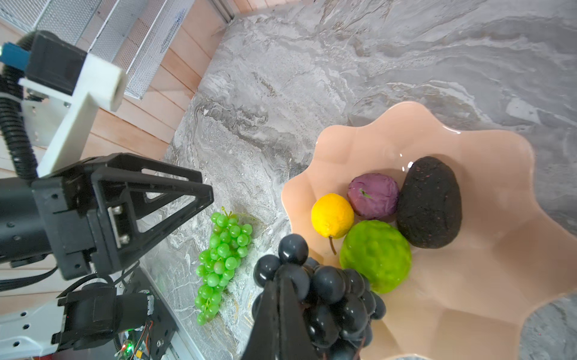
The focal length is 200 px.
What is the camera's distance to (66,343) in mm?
296

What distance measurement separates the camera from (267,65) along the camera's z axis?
48.3 centimetres

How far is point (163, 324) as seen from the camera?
0.40 meters

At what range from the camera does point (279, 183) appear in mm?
367

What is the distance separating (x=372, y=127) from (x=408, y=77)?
0.402ft

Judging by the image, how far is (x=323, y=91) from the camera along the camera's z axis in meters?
0.38

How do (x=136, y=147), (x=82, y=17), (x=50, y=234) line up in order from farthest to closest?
(x=136, y=147) → (x=82, y=17) → (x=50, y=234)

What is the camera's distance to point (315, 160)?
0.28 m

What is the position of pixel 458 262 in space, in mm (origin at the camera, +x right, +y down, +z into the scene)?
(187, 82, 205)

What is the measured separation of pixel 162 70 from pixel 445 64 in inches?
26.85

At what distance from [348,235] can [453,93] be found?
0.24 m

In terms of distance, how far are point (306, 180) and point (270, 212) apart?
10.5 centimetres

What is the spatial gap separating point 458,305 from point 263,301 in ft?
0.72

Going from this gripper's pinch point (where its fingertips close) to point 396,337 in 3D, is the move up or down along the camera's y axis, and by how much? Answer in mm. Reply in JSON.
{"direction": "down", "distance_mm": 95}

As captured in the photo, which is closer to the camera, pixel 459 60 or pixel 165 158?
pixel 459 60

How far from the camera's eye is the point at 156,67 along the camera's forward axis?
480 mm

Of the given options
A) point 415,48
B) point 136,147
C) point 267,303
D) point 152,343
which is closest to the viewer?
point 267,303

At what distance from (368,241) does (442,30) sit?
1.064ft

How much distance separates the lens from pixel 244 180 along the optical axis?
0.41m

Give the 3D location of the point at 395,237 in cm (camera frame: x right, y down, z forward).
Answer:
(12.0, 5.8, 20.0)

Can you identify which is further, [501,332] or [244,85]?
[244,85]

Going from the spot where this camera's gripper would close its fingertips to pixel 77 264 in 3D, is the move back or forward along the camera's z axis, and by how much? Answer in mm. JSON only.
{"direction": "forward", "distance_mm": 38}

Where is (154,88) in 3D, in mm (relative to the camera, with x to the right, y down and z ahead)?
(-364, -248, 607)

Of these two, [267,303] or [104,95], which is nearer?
[267,303]

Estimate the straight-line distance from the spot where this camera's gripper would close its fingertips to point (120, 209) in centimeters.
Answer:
11.7

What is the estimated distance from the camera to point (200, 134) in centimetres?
54.1

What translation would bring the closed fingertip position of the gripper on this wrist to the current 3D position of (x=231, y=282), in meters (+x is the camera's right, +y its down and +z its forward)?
(-0.076, 0.125, 0.260)
